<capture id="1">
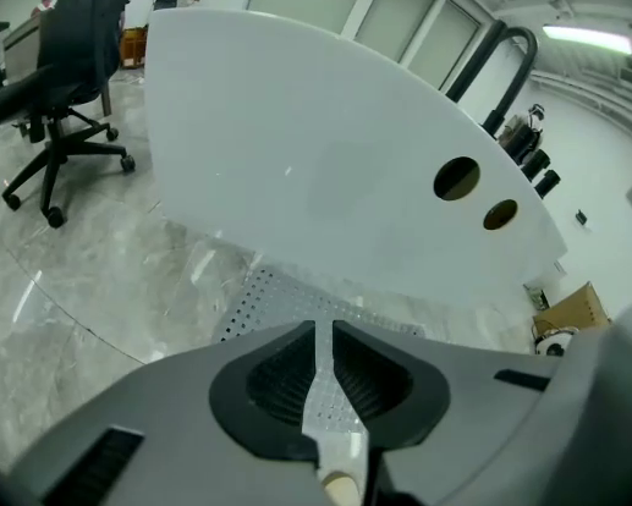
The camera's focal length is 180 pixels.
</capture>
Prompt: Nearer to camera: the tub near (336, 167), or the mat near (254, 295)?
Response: tub

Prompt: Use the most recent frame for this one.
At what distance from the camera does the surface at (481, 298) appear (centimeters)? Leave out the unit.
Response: 69.3

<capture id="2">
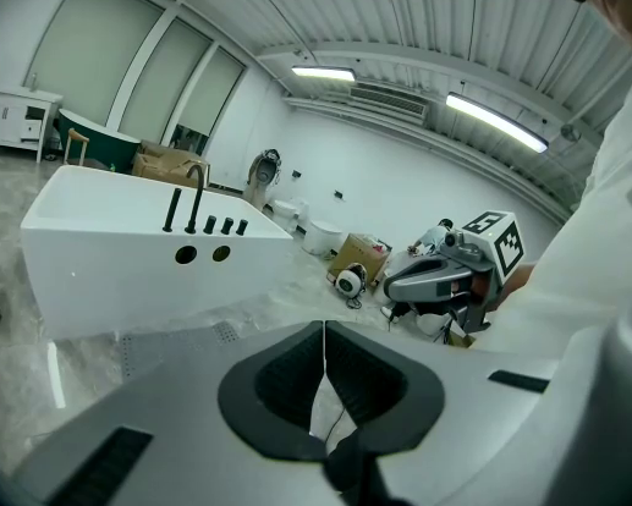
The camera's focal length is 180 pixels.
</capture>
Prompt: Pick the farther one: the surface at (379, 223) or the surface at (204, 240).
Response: surface at (379, 223)

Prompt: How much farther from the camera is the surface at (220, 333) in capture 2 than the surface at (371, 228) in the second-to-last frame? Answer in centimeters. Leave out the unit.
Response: 54.3

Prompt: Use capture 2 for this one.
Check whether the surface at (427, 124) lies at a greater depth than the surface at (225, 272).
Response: Yes.

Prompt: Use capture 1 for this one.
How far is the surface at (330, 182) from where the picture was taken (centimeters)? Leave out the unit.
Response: 35.1

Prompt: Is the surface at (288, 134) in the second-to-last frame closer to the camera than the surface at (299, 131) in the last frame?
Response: Yes.

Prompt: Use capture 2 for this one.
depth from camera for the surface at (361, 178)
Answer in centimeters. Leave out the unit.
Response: 312.3

